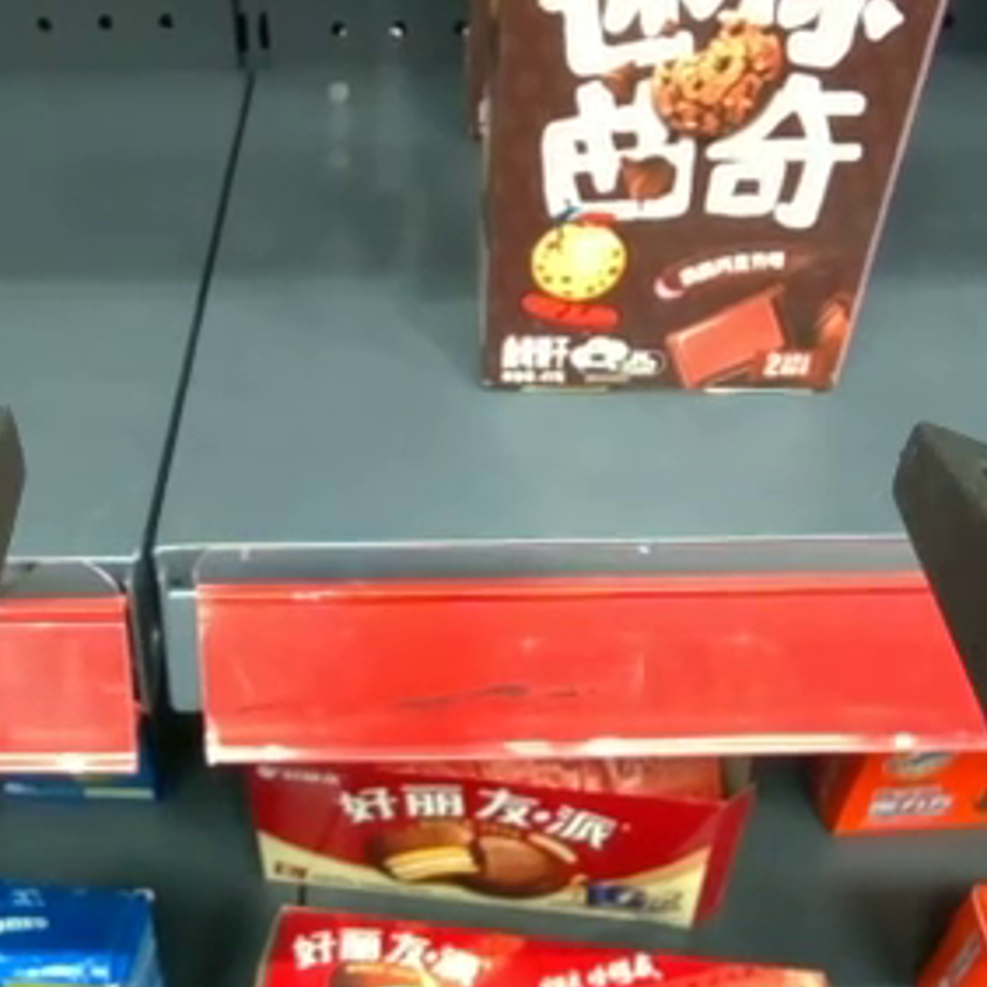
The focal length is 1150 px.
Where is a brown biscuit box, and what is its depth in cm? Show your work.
Position in the image: (708, 120)
Endpoints: (491, 122), (908, 122)
Apparent size = 908 - 491 = 417 px
Real size ~ 9.1 cm
Distance from the camera = focal length * real size / apparent size = 1150 * 9.1 / 417 = 25.1 cm
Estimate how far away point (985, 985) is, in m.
0.521
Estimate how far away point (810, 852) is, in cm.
64.8
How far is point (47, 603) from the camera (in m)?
0.250
